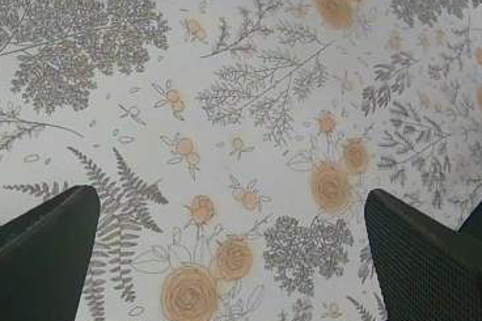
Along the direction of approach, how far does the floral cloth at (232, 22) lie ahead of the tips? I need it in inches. Roughly 9.6 in.
